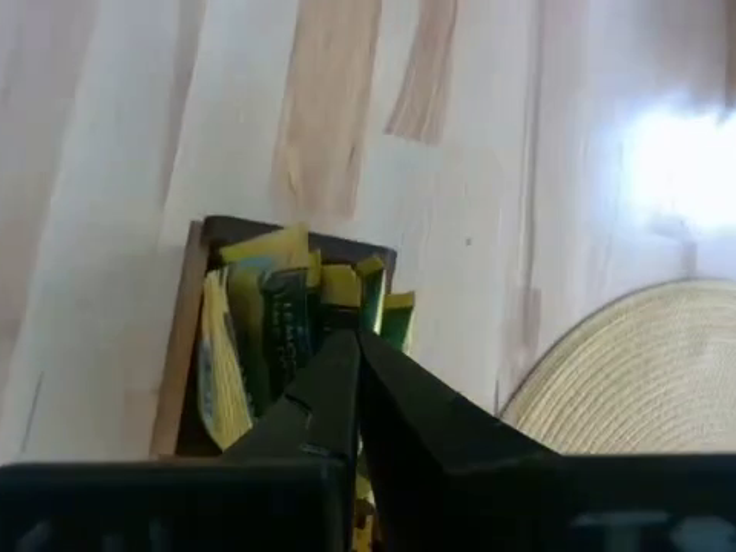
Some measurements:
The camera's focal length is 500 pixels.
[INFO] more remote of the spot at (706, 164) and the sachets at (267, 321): spot at (706, 164)
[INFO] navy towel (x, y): Not in view.
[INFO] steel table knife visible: 0.
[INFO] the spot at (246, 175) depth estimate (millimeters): 228
